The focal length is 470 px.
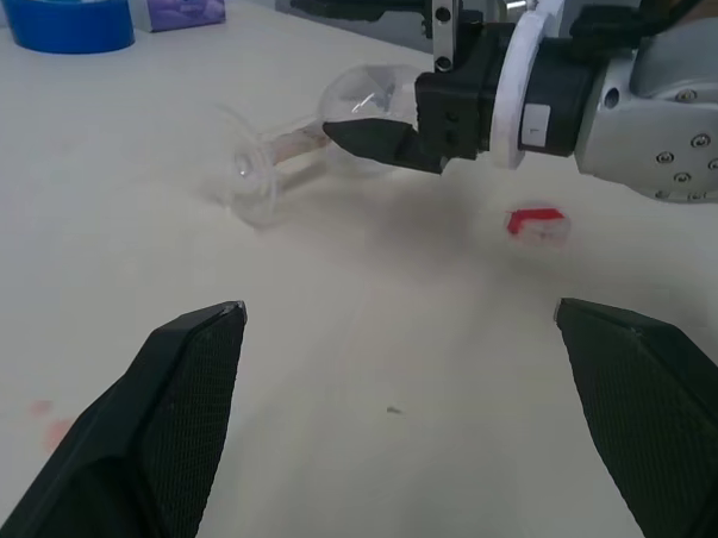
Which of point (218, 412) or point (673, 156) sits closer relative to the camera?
point (218, 412)

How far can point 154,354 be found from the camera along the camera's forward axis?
7.3 cm

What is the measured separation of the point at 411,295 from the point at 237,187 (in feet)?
0.471

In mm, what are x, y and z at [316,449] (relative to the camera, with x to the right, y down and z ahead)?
(-16, 69, 180)

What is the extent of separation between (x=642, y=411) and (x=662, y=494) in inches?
0.47

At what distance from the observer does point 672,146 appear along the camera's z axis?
17.4cm

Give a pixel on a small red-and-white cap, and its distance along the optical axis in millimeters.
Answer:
(538, 223), 316 millimeters

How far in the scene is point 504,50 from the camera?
197 mm

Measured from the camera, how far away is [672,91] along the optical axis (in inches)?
6.45

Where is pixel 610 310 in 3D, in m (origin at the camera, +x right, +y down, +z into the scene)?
(0.048, 0.008, 0.089)

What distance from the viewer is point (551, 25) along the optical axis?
200 millimetres

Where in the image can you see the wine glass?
(295,136)

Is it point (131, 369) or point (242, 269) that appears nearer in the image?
point (131, 369)

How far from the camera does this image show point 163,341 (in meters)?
0.077

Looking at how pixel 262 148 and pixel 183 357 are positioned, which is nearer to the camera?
pixel 183 357

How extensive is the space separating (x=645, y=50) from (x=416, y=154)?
10.8 cm

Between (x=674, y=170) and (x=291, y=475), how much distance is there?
186 millimetres

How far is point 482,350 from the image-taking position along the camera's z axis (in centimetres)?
22.8

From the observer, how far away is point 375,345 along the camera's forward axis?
0.224m
